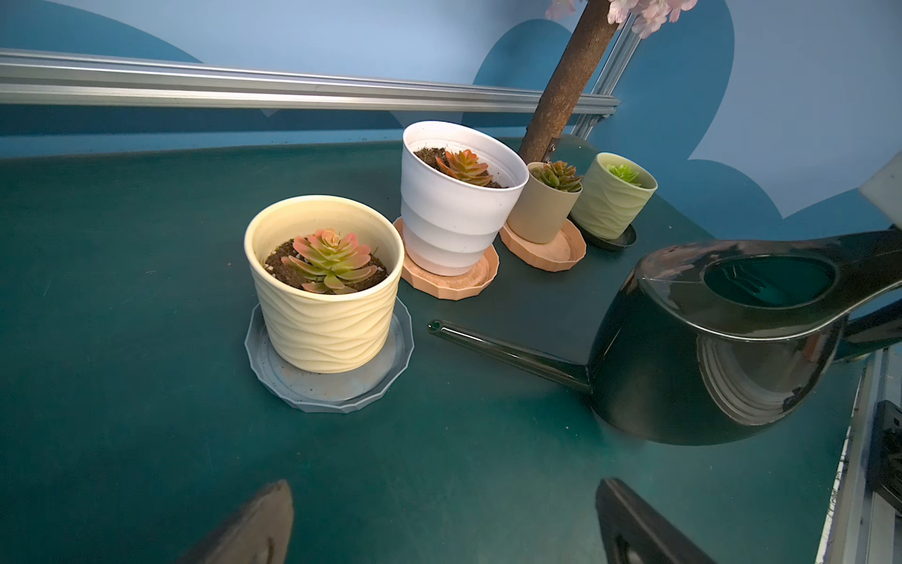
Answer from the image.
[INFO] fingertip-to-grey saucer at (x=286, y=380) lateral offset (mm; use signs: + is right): -125
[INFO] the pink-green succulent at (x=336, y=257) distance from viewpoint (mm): 232
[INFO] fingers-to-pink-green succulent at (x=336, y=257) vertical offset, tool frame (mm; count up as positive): 9
